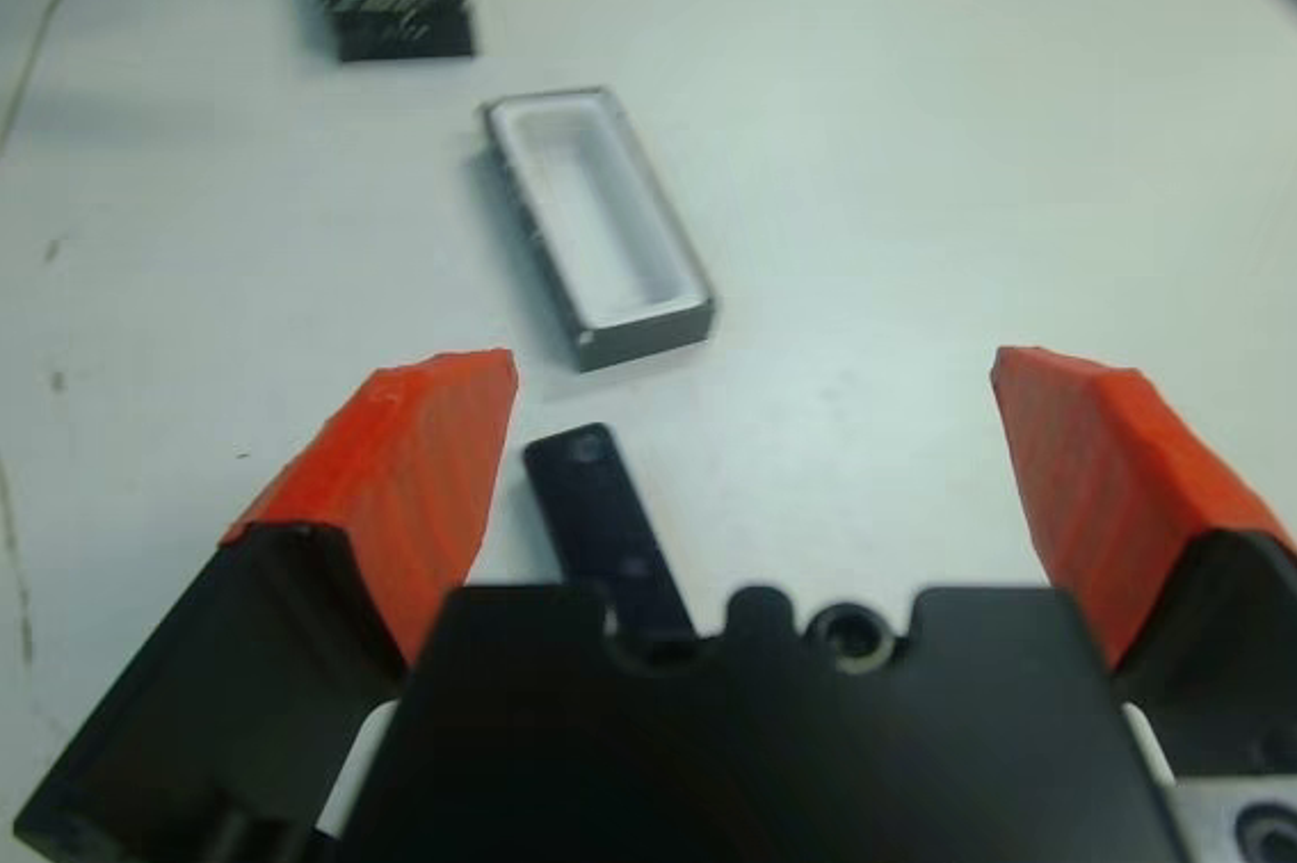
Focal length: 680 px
Q1. Does the box fit in 9.1 centimetres of space side to side?
A1. yep

Q2. How far is the box from where the picture was taken? (Unit: centimeters) Roughly is fine.
A2. 24

